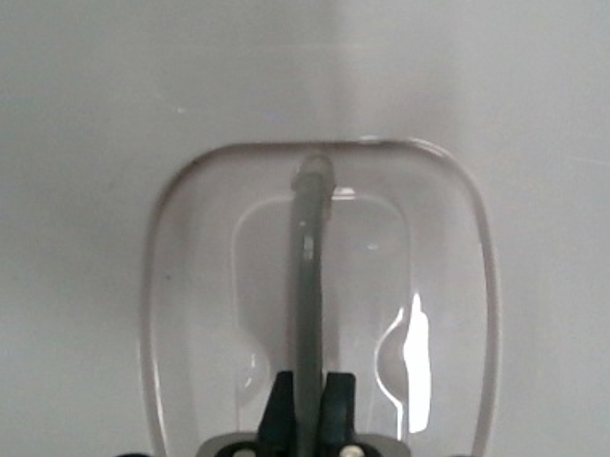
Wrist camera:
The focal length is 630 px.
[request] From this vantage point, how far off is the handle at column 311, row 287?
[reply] 16.3 centimeters
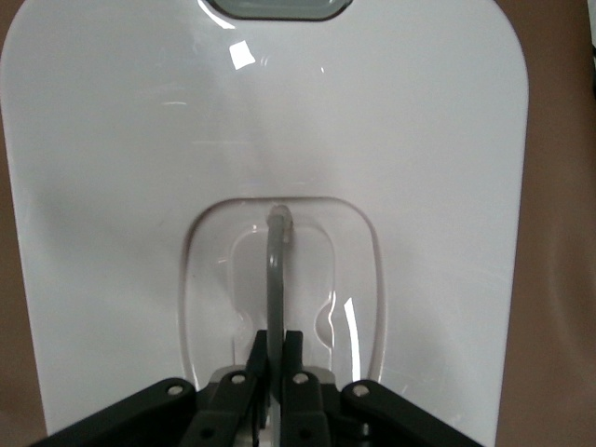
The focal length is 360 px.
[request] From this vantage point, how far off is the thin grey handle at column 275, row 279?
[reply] 14.9 centimeters
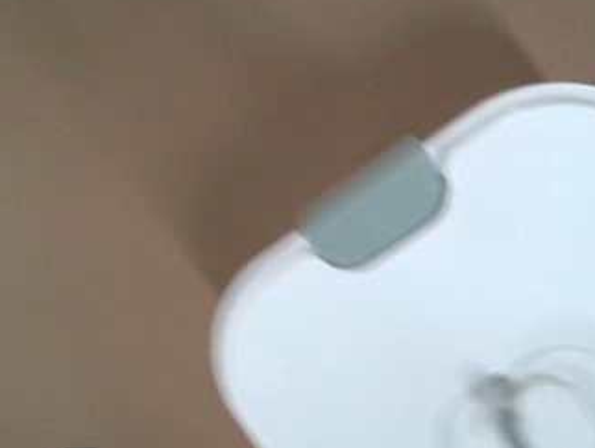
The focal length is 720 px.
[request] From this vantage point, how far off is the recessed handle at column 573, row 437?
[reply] 31.1 centimeters
